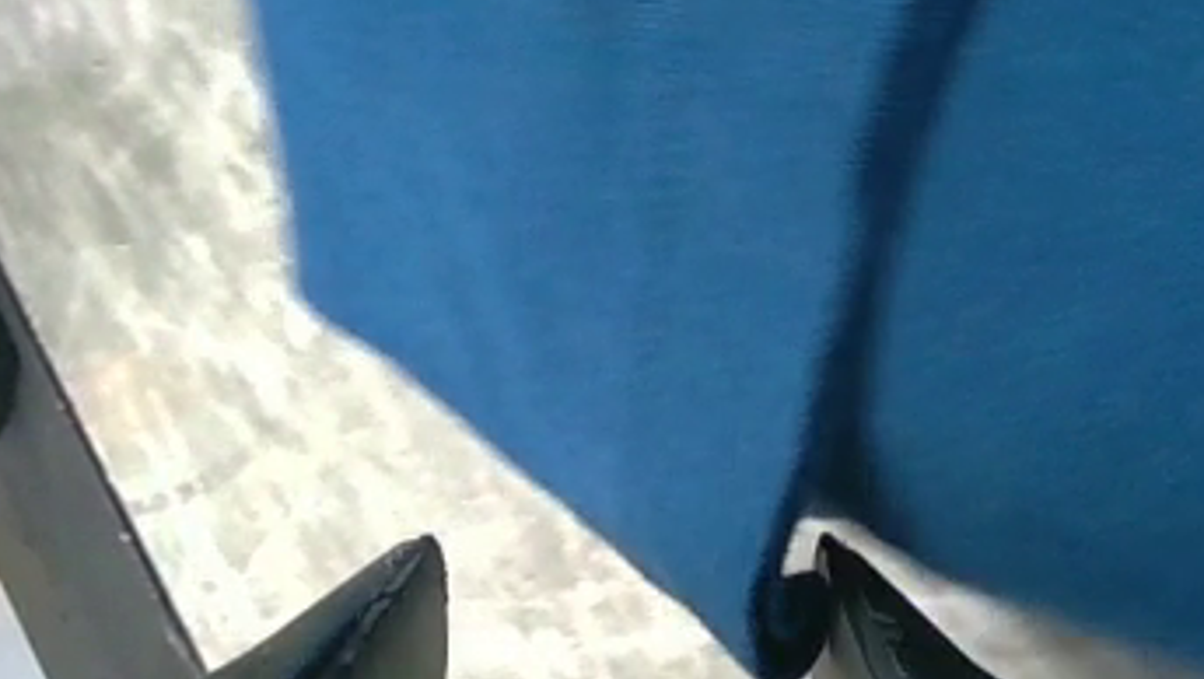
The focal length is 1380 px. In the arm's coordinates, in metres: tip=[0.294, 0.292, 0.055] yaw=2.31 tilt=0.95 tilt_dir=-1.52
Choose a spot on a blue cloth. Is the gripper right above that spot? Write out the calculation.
Blue cloth: at (1090, 82)
Going straight down, the gripper lands at: (875, 478)
Error right in the picture ≈ 0.056 m
Error up in the picture ≈ 0.057 m
Picture right, in the arm's axes = (cos(yaw), sin(yaw)) = (cos(2.31), sin(2.31)) = (-0.674, 0.739)
Picture up, in the arm's axes = (-sin(yaw), cos(yaw)) = (-0.739, -0.674)
Move = error right × picture right + error up × picture up = 0.056 × (-0.674, 0.739) + 0.057 × (-0.739, -0.674) = (-0.080, 0.003) m
Goal = tip + move = (0.294, 0.292) + (-0.080, 0.003) = (0.214, 0.295) m
Length of the move = √((-0.080)² + 0.003²) = 0.080 m
Lined up (within 0.02 m)? 0.080 ≥ 0.02, so no
